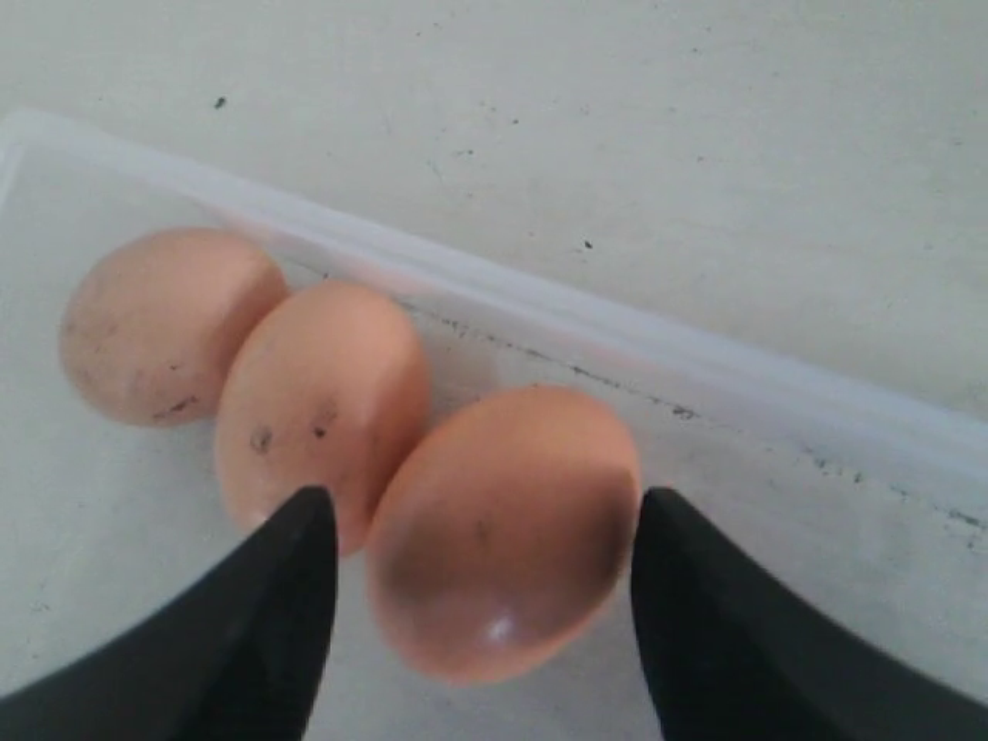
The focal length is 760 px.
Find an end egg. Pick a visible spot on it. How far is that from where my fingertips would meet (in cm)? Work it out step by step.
Where the fingertips would meet: at (487, 541), depth ~ 12.0 cm
End egg: at (502, 533), depth ~ 11.4 cm
Forward = object depth - fingertip depth = 11.4 - 12.0 = -0.6 cm
Right of the fingertips ~ 0.2 cm
Down from the fingertips ~ -0.3 cm
Straight-line distance = sqrt(forward**2 + right**2 + down**2) = sqrt((-0.6)**2 + 0.2**2 + (-0.3)**2) = 0.7 cm
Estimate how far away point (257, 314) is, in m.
0.154
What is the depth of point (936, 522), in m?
0.136
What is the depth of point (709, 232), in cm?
16.0
